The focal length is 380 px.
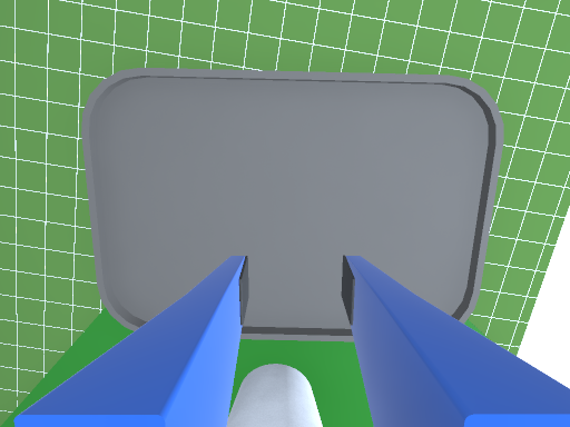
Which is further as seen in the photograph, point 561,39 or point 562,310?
point 562,310

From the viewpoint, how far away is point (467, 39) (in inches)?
8.14

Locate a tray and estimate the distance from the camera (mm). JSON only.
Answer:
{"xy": [288, 189], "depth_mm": 221}

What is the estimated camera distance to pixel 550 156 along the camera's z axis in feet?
0.727

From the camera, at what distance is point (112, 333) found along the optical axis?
0.248 m

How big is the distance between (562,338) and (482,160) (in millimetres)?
1015

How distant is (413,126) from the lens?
21.2 centimetres

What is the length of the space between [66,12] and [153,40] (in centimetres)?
4.7

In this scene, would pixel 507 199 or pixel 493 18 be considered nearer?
pixel 493 18

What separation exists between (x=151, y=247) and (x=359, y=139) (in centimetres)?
13.7

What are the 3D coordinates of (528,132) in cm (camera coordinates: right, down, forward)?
(13.9, -4.6, 21.9)

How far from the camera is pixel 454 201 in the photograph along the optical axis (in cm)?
22.3

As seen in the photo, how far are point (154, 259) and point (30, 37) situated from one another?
0.139 m

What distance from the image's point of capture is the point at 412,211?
22.4 cm

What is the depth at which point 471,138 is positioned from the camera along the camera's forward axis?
21.4 cm

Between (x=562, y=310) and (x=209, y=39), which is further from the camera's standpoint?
(x=562, y=310)

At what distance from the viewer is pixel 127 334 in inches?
9.76

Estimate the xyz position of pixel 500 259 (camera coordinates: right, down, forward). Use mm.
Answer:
(133, 29, 237)
